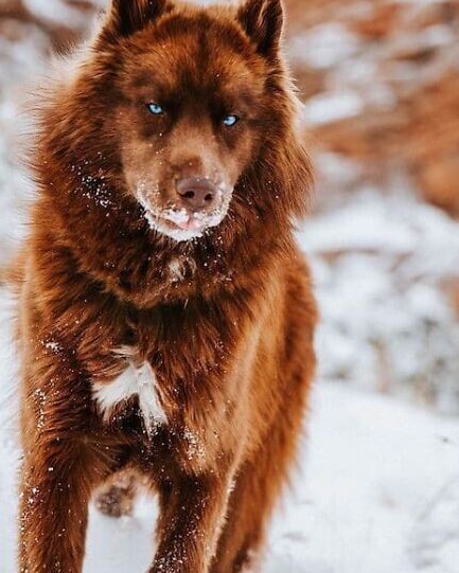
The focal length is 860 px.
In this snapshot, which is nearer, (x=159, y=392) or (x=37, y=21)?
(x=159, y=392)

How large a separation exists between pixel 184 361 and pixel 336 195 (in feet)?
40.6

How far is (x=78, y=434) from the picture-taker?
2894 mm

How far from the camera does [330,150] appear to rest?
1538cm

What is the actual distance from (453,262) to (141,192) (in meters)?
11.0

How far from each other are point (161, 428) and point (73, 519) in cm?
43

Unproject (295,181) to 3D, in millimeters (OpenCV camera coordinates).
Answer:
(258, -412, 3384)

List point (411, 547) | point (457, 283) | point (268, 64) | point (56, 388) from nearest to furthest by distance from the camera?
point (56, 388), point (268, 64), point (411, 547), point (457, 283)

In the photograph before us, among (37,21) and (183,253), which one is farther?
(37,21)

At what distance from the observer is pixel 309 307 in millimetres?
4390

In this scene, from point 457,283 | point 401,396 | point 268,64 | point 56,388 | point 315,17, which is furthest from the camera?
point 315,17

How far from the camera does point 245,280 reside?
3211mm

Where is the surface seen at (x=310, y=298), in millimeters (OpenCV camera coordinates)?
(413, 60, 4417)

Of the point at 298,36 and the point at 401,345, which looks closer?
the point at 401,345

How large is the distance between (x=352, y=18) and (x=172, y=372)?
14600 mm

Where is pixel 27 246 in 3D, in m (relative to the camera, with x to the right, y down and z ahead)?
(-0.80, -0.16, 3.36)

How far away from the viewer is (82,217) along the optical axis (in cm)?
304

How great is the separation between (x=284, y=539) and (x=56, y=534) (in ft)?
7.78

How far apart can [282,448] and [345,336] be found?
6.94m

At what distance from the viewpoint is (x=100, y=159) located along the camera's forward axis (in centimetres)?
306

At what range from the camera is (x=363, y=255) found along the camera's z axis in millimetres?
13905

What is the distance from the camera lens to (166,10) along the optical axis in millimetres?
3311

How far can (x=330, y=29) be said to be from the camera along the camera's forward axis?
651 inches
